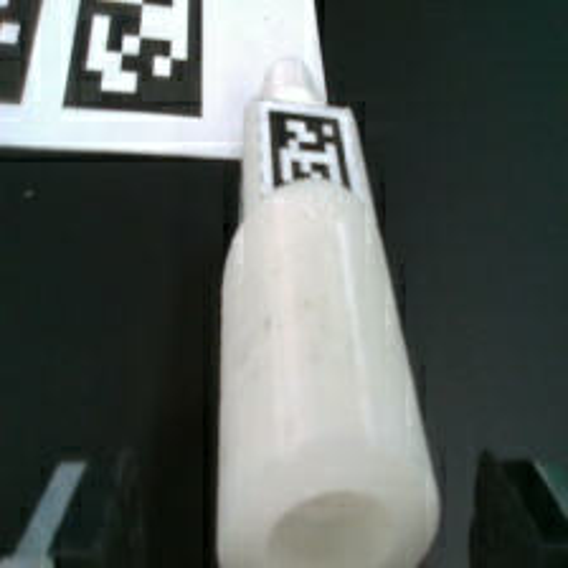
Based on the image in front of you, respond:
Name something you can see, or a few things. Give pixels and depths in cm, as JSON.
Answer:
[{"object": "leg", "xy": [310, 330], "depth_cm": 7.5}, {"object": "marker board", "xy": [115, 51], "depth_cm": 15.3}]

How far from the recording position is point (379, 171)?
0.15 metres

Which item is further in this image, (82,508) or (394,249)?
(394,249)

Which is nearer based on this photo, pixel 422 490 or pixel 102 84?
pixel 422 490

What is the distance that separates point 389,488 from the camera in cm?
7.3

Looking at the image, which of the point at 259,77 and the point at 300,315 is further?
the point at 259,77

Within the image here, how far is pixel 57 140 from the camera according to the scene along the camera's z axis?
5.33 inches

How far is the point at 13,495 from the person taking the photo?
0.10m

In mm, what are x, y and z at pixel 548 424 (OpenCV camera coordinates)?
(84, 26, 129)

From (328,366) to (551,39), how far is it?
0.20m

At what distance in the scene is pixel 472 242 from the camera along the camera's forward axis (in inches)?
5.93

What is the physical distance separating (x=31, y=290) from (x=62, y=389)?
0.02 metres

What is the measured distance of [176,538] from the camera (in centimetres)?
10.1

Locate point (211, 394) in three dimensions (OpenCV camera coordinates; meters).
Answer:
(-0.022, 0.019, 0.115)

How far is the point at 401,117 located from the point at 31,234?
0.14 metres

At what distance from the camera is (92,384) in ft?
0.36

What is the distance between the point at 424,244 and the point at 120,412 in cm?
10.6

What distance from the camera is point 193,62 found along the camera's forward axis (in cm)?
15.8
